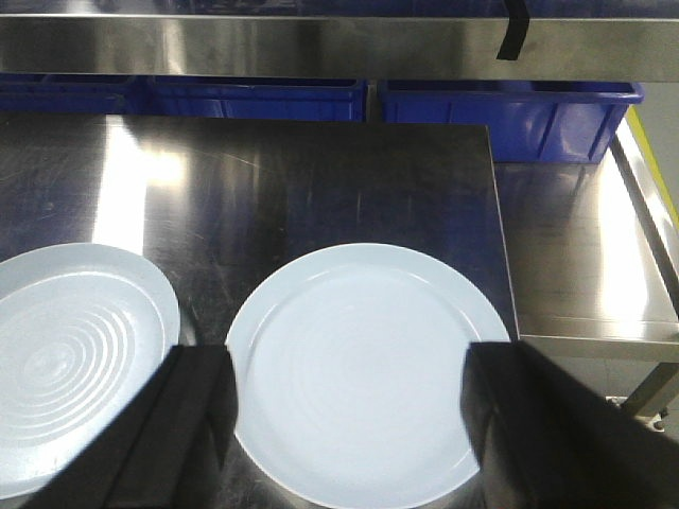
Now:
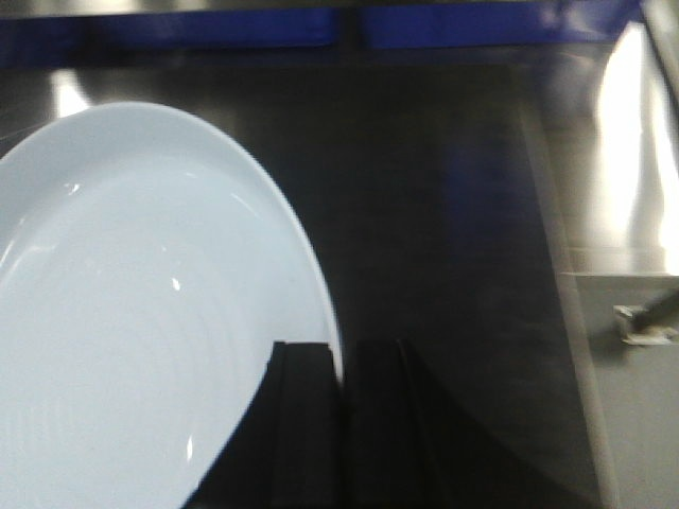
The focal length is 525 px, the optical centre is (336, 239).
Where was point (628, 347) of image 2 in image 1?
hidden
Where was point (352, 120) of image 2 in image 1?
[353, 148]
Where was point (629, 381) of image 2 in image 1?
hidden
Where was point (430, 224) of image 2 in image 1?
[404, 206]
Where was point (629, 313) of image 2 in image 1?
[615, 400]
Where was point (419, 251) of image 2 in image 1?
[396, 221]
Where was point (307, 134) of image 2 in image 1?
[321, 155]
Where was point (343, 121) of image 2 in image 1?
[347, 148]
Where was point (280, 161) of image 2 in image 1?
[302, 170]
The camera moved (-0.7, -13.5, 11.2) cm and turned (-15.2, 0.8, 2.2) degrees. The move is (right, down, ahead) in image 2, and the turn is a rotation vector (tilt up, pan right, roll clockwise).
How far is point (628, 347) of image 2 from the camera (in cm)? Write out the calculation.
Same point in image 1: hidden, so can't triangulate
Depth ≈ 105.1 cm
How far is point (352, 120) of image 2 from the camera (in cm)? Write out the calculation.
Same point in image 1: (353, 148)
Lens distortion: small
With the camera's turn undone = (353, 148) rotated by (15.2, -0.8, -2.2) degrees = (340, -7)
Parallax in y = -7 − 120 = -127 px
Pixels from centre = -7 − 239 = -246 px
Depth = (focal length × move down − pixels from centre × move ahead) / parallax = (525 × (-13.5) − (-246) × 11.2) / (-127) = (-7087.5 − (-2755.2)) / (-127) = -4332.3 / (-127) = 34.1 cm
